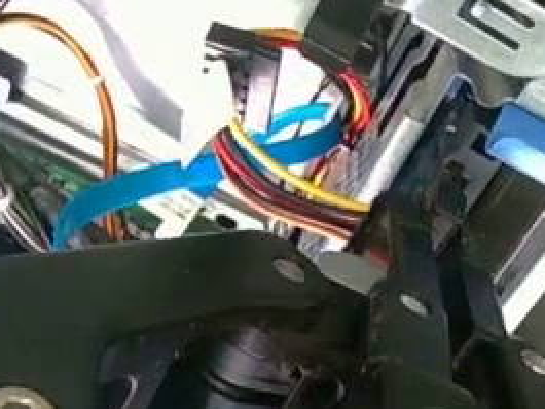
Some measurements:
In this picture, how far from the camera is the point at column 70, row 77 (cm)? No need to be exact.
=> 32
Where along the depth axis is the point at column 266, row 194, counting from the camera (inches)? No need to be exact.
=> 6
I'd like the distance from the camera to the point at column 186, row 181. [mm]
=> 199
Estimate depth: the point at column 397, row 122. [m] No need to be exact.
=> 0.16
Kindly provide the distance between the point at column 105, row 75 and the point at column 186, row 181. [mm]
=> 133
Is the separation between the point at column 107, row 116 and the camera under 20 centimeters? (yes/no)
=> no
